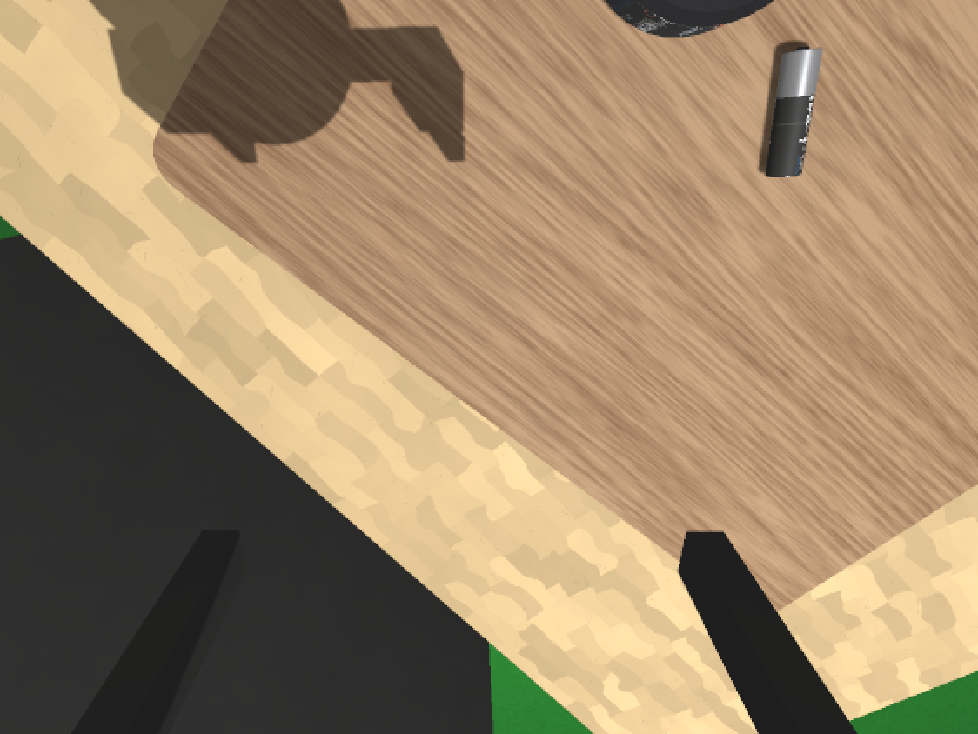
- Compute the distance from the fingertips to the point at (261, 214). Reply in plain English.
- The distance from the fingertips to the point at (261, 214) is 8.5 inches.
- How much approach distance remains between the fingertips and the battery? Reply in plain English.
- The approach-axis offset between the TCP and the battery is 6.8 inches.
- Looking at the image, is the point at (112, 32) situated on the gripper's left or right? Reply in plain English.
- The point at (112, 32) is positioned to the gripper's left.
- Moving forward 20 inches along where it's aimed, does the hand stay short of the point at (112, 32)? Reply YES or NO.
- NO
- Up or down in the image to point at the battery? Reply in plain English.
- For the fingers to point right at the battery, the wrist-cam view says move up.
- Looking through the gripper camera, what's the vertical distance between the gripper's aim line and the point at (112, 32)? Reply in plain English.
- Seen from the wrist camera, the point at (112, 32) sits off the gripper axis vertically, at 4.3 inches up.
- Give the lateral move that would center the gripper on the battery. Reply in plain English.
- Measured left/right from the fingertips, the battery sits 5.6 inches right.
